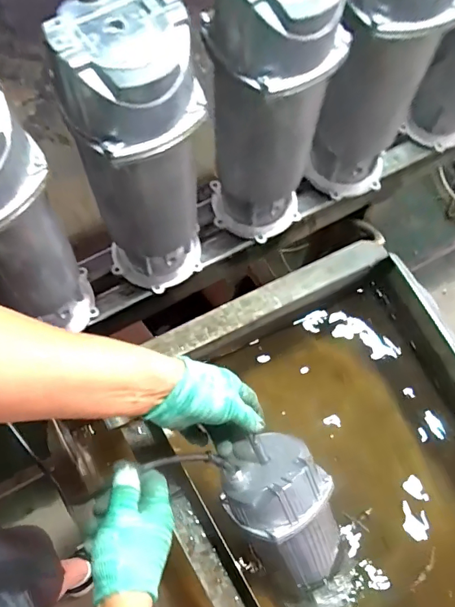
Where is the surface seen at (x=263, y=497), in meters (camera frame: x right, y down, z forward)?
(0.043, 0.229, 0.478)

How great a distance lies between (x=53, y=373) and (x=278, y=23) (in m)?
0.374

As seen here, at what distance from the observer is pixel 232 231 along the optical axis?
0.728 meters

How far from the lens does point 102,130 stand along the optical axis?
48.1 centimetres

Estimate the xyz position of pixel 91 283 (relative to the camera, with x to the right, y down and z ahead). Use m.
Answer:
(-0.200, -0.014, 0.687)

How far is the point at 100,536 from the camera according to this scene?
0.349 metres

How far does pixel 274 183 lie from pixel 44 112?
1.399ft

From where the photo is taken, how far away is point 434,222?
1.922 meters

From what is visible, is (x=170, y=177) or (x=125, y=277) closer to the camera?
(x=170, y=177)

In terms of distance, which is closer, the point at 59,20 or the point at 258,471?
the point at 59,20

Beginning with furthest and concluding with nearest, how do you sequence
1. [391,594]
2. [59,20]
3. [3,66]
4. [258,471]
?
[3,66]
[391,594]
[258,471]
[59,20]

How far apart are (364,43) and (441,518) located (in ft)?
2.219

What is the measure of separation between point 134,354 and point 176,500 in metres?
0.236

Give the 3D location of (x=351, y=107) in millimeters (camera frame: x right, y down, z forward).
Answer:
(154, -221, 661)

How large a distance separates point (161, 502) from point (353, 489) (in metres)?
0.501

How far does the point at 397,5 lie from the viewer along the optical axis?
575 millimetres

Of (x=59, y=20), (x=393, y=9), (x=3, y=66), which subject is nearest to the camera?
(x=59, y=20)

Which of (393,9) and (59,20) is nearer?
(59,20)

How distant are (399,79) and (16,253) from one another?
48.5 centimetres

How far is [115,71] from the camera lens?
1.446 ft

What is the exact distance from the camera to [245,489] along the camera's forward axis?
49.0 cm

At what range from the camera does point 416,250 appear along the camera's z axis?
176.2 cm

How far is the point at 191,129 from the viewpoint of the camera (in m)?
0.501
